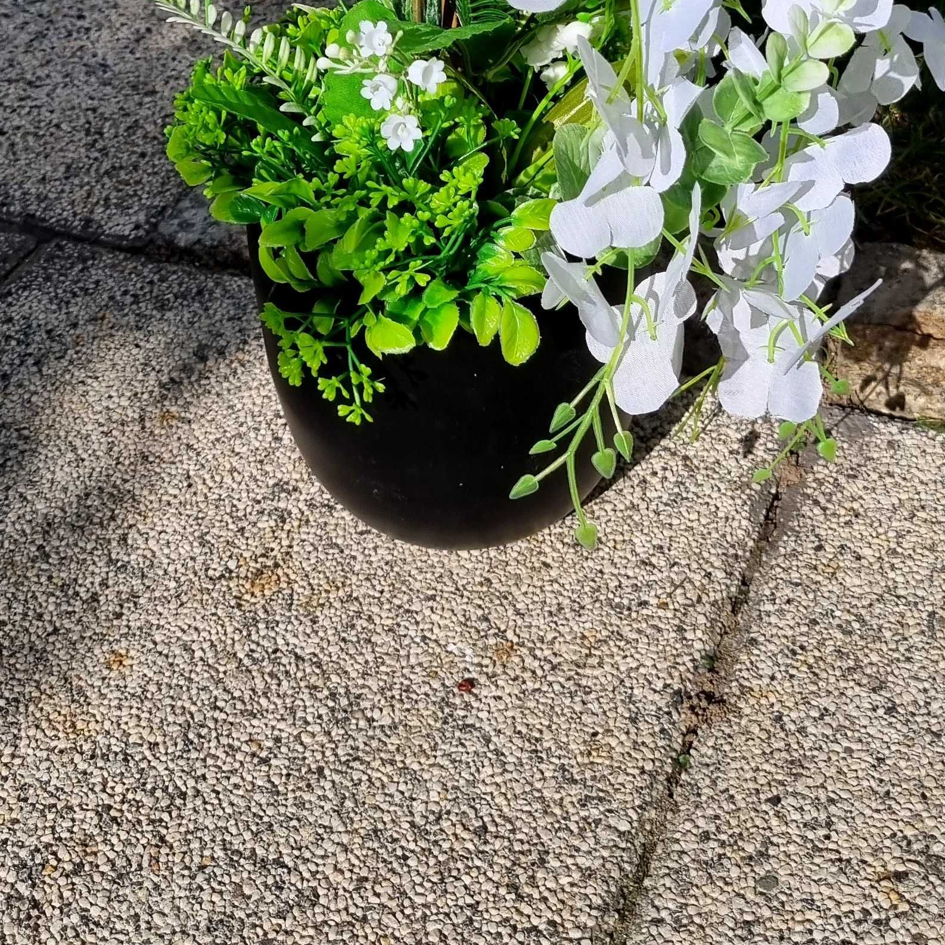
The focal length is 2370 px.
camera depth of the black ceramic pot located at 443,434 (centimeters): 122.0
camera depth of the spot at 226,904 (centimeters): 114.2
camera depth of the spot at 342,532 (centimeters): 133.3
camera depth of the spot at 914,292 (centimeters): 145.8
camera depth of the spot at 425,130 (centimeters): 115.6
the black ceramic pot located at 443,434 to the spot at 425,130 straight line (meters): 0.169
